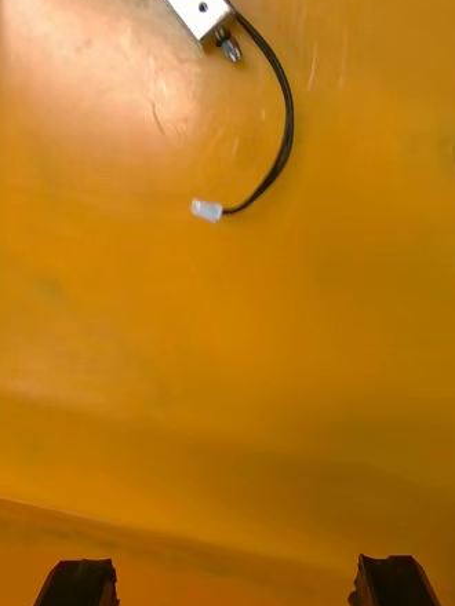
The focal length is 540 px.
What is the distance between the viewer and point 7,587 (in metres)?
0.20

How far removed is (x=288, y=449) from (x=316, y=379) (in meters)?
0.03

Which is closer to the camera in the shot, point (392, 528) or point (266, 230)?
point (266, 230)

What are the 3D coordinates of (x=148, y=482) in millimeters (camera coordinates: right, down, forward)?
(-33, 76, 226)

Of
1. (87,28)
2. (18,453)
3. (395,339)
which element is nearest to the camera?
(87,28)

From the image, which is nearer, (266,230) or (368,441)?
(266,230)

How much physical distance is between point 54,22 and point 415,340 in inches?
6.49

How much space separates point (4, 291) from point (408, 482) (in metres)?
0.18

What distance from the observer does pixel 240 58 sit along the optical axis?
0.575ft

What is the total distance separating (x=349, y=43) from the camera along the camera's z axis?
0.567ft

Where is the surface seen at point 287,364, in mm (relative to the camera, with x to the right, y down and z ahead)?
(23, 24, 207)

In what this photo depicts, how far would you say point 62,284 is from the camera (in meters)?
0.20

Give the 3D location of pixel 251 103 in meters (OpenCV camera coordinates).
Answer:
(0.008, -0.065, 0.179)

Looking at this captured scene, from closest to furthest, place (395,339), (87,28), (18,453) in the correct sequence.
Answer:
(87,28), (395,339), (18,453)

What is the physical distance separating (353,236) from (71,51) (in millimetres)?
112

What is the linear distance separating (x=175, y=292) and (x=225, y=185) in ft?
0.14

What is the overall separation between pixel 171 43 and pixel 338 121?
5.9 centimetres

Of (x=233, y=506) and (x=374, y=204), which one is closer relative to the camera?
(x=374, y=204)

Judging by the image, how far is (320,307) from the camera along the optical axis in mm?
199

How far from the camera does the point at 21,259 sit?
0.20 meters

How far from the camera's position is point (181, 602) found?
0.21m

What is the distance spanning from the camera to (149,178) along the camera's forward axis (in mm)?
188

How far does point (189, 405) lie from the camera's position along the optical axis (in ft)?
0.70
